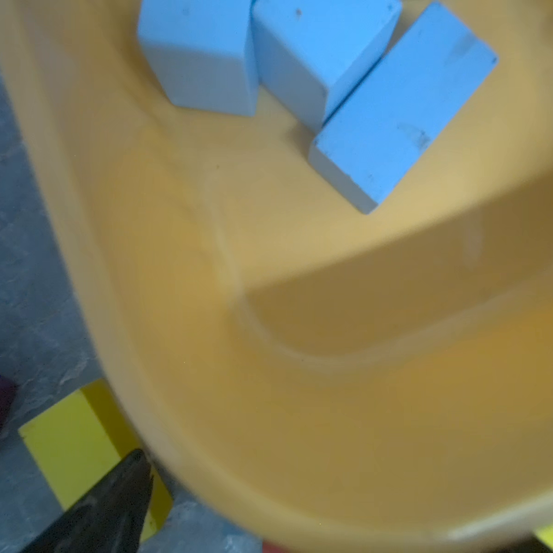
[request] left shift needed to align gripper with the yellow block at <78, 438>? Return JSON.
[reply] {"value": true}
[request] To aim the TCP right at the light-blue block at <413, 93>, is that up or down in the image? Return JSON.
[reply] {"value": "up"}
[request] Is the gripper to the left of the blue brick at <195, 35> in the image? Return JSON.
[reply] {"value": false}
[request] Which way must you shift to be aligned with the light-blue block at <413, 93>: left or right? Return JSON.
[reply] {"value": "right"}
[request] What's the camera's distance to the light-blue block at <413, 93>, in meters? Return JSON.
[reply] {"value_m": 0.098}
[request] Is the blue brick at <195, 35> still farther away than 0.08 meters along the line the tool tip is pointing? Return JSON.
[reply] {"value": false}
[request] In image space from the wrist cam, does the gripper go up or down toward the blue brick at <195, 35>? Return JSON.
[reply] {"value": "up"}
